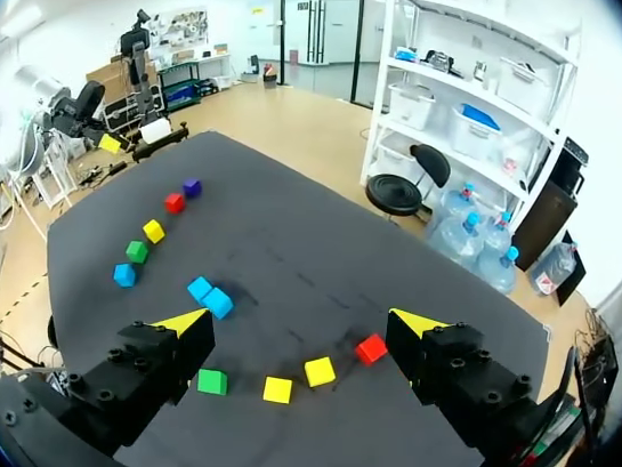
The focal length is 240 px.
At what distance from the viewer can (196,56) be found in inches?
112.24

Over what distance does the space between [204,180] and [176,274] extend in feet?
0.893

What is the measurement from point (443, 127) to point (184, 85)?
3.593m

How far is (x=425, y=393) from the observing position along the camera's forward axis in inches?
2.55

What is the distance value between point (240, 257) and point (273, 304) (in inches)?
4.24

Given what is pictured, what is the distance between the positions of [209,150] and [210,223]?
1.050 feet

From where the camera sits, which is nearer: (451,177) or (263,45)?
(451,177)

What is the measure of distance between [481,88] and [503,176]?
52.1 centimetres

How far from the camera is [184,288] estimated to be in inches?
13.93

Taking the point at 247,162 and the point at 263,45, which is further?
the point at 263,45

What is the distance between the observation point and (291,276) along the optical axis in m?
0.386

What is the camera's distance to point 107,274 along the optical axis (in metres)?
0.347

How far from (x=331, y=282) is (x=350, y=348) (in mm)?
114

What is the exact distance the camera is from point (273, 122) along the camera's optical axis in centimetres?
251.9

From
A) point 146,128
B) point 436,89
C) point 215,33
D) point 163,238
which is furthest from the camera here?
point 215,33

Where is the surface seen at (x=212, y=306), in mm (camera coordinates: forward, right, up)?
(310, -138, -104)

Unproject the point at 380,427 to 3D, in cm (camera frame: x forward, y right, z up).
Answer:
(22.9, 9.1, -25.4)

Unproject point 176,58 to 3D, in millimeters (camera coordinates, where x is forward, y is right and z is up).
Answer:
(2598, -2112, 2735)

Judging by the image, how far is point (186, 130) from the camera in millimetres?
2100

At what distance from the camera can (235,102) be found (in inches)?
119.47

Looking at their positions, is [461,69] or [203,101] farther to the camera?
[203,101]

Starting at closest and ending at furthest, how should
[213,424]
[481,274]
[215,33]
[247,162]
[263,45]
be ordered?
[213,424] < [247,162] < [481,274] < [215,33] < [263,45]

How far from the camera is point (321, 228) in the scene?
18.19 inches
